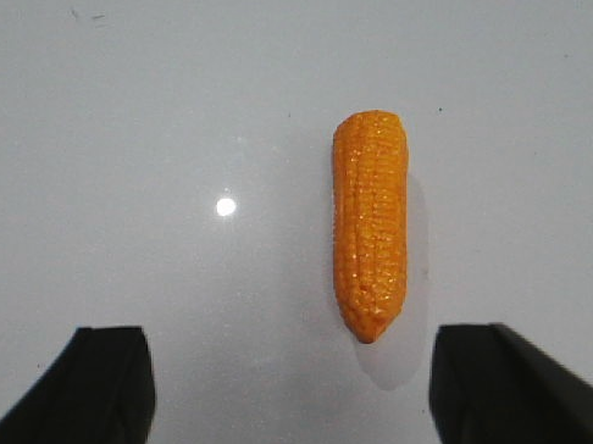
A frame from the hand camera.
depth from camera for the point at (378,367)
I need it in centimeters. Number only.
32.0

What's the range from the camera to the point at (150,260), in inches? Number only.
14.2

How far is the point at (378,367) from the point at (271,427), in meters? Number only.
0.064

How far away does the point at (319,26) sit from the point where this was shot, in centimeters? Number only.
44.6

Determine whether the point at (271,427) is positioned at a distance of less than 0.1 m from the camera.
no

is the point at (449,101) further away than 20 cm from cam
yes

